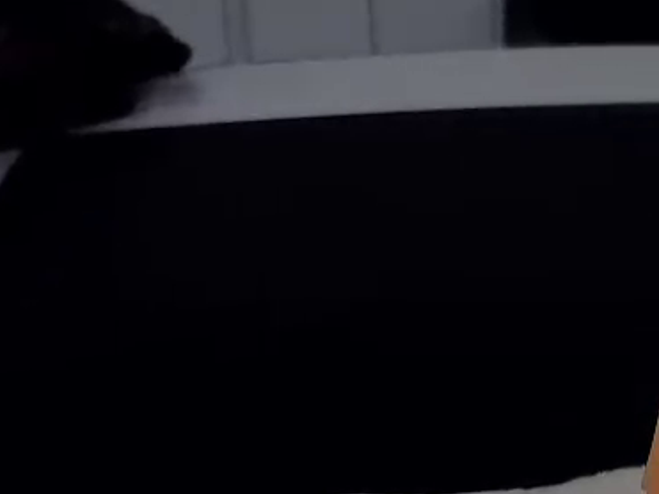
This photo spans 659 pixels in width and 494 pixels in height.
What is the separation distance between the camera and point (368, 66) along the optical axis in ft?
3.655

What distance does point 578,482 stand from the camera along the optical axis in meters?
0.391

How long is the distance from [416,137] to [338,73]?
0.926 feet

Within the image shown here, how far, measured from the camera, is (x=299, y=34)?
3.667 m

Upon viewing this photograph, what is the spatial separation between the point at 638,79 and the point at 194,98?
1.618 feet

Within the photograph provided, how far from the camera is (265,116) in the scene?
963 mm

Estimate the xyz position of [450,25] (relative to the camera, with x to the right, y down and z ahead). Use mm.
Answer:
(469, -849, 3664)

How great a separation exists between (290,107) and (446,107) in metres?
0.158

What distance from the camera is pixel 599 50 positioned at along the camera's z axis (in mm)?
1155

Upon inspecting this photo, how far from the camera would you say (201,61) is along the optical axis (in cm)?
369.9

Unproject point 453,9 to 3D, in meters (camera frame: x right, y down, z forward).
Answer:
(0.480, -0.906, 3.629)

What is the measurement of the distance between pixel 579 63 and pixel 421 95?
9.09 inches

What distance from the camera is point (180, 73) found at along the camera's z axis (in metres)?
1.132

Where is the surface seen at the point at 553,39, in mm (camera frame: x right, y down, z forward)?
(897, -824, 3737)

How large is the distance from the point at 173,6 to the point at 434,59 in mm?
2655

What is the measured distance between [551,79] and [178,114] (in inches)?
15.92

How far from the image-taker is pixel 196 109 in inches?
39.45

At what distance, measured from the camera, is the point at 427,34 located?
367.7 centimetres
